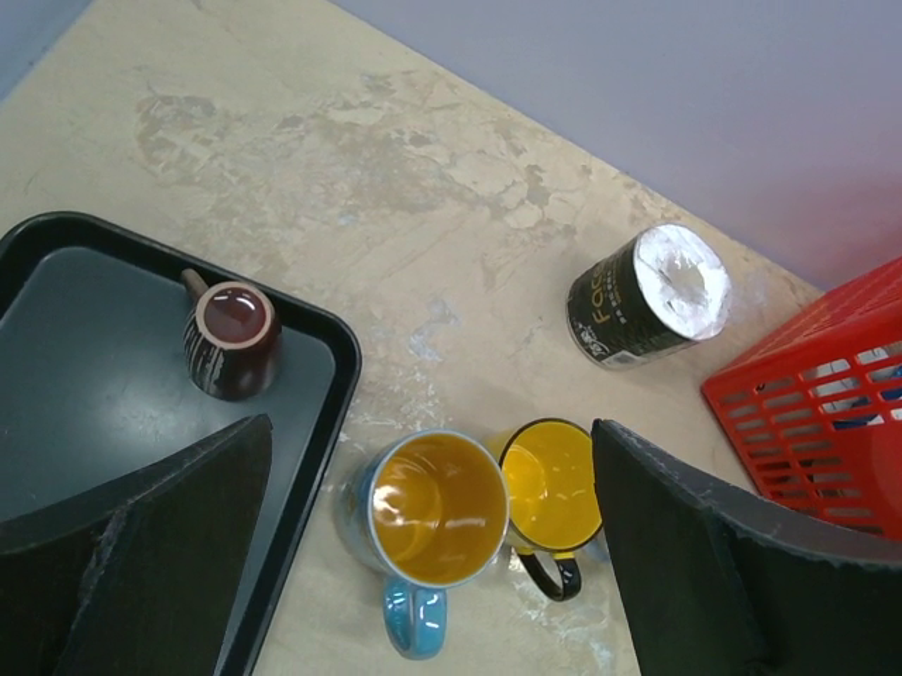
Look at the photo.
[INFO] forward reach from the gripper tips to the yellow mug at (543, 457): 14 centimetres
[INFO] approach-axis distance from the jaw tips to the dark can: 22 centimetres
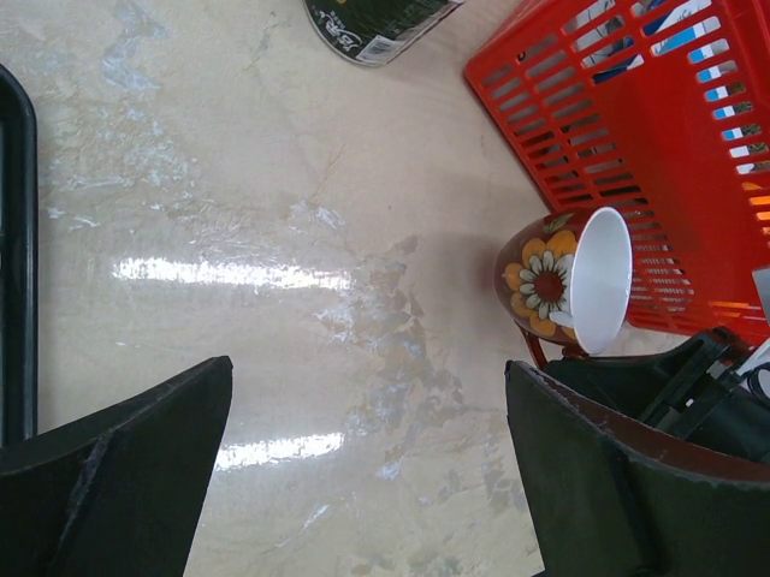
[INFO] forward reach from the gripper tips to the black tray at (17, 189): 12 centimetres
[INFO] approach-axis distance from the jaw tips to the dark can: 29 centimetres
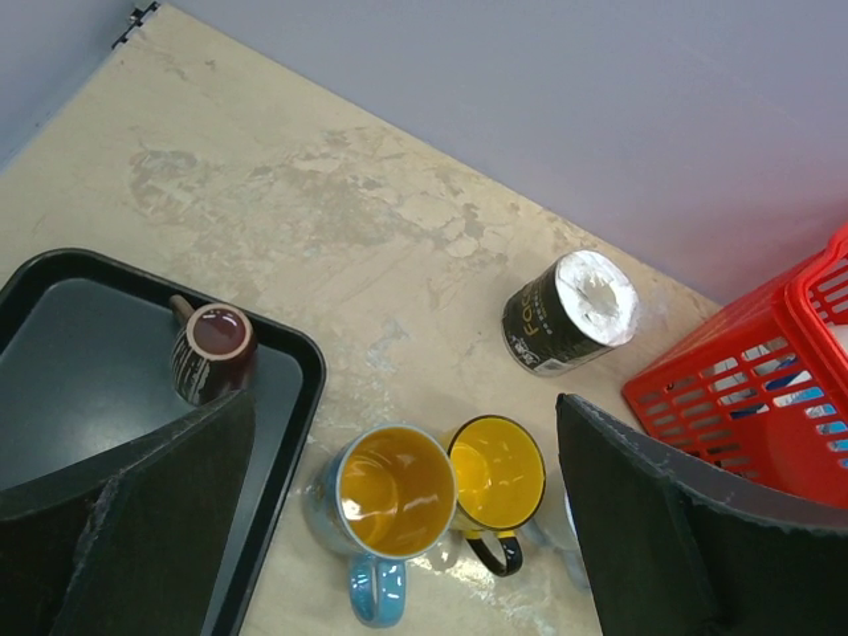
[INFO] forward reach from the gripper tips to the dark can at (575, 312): 24 centimetres
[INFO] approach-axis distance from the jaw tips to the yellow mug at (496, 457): 13 centimetres
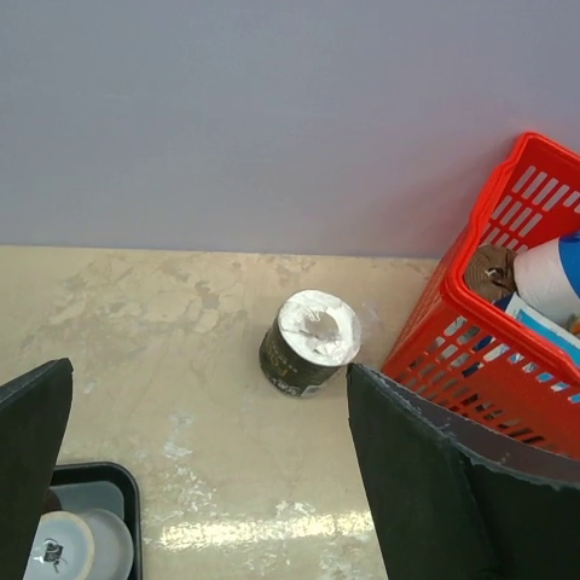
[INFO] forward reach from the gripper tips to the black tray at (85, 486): 10 centimetres
